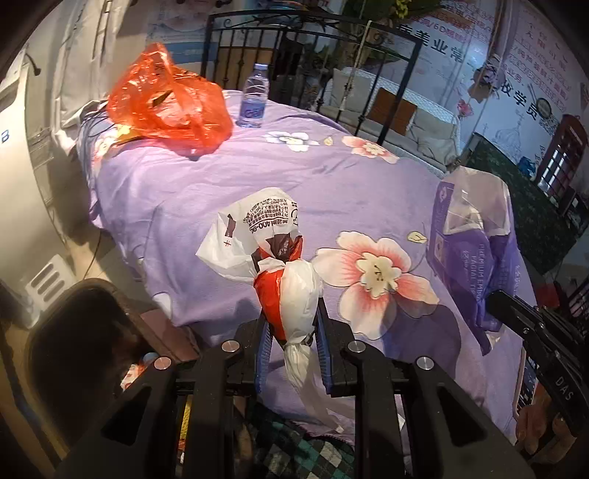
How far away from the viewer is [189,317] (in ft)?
0.780

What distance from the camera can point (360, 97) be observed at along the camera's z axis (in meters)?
1.562

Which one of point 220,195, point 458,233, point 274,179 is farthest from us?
point 274,179

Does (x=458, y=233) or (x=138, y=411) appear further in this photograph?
(x=458, y=233)

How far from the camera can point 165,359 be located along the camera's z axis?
2.61 inches

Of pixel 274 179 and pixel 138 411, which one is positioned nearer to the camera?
pixel 138 411

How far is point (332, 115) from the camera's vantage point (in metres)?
1.332

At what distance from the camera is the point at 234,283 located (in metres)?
0.226

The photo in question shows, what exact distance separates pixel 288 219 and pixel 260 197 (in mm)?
22

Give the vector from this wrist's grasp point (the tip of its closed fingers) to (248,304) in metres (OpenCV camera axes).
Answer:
(-0.046, 0.020, 0.081)

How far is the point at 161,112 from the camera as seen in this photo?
36.1 cm

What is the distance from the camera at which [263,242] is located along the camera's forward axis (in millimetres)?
118

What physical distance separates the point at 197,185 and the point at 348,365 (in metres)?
0.304

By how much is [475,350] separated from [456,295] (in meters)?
0.158

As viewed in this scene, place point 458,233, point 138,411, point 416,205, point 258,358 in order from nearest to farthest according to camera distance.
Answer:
point 138,411 < point 258,358 < point 458,233 < point 416,205

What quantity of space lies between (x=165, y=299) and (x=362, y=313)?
25.2cm

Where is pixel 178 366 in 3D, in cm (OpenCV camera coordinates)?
(-4.4, 4.4, 6.8)

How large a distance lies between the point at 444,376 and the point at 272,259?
0.092 m

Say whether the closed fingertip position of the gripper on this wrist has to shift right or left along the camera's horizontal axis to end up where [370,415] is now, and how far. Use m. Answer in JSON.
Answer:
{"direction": "right", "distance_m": 0.021}

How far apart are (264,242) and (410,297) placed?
0.202 meters

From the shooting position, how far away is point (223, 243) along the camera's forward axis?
0.122 m

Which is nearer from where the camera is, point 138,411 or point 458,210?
point 138,411

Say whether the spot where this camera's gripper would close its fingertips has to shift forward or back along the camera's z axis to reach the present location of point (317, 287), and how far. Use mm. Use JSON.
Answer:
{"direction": "back", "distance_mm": 25}

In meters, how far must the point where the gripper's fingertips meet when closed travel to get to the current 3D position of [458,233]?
0.127

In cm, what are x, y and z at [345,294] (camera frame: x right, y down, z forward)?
(5.1, 4.7, 22.1)

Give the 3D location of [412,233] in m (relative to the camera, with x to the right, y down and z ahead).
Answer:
(0.198, -0.025, 0.345)

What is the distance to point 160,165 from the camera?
1.014 feet
